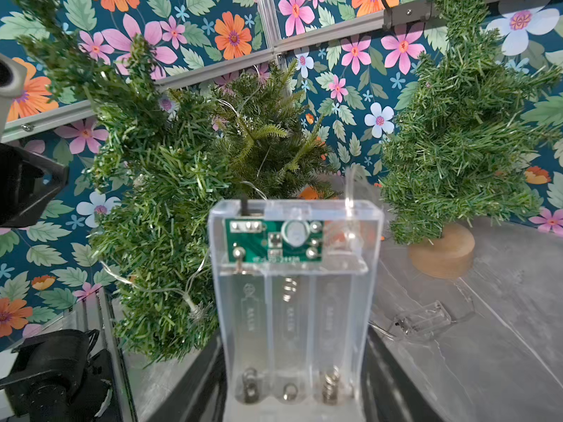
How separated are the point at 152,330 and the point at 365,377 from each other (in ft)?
0.65

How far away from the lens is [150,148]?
0.628 ft

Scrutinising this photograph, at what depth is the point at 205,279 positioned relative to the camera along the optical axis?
22.9cm

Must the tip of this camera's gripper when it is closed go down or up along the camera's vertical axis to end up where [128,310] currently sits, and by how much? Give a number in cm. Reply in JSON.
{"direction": "down", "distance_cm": 2.9}

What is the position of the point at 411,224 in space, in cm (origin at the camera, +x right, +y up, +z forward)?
(20.1, -1.9, 36.2)

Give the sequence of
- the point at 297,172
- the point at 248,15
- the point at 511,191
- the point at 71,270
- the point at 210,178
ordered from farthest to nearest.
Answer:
the point at 248,15 > the point at 71,270 > the point at 297,172 > the point at 511,191 > the point at 210,178

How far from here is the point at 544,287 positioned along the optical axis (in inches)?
14.73

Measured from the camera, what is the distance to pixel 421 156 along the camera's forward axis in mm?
309

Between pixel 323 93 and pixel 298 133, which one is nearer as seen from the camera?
pixel 298 133

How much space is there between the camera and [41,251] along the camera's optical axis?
1.819 feet

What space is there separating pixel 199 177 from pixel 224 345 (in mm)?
145

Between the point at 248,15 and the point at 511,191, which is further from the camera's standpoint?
the point at 248,15

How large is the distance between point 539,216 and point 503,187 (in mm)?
296

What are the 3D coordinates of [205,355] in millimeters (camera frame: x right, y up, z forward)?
(-26, -46, 83)

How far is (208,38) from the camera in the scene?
64.1cm

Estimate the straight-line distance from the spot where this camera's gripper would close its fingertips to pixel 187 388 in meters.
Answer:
0.04

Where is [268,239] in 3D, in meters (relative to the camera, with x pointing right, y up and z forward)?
(-0.003, -0.007, 0.068)

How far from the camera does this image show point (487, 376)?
30.9 cm

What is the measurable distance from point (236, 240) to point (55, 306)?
0.78m

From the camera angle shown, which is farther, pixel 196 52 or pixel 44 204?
pixel 196 52

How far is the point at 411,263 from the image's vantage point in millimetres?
476

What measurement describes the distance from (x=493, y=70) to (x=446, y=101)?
2.24 inches

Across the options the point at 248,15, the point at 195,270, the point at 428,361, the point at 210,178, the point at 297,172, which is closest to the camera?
the point at 210,178

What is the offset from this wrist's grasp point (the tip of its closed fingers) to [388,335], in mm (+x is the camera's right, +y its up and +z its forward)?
(169, -138, 284)

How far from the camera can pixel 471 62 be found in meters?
0.26

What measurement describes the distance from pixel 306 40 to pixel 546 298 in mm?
729

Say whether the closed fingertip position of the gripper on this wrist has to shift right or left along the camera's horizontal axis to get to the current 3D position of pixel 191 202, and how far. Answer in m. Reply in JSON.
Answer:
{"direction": "left", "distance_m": 0.083}
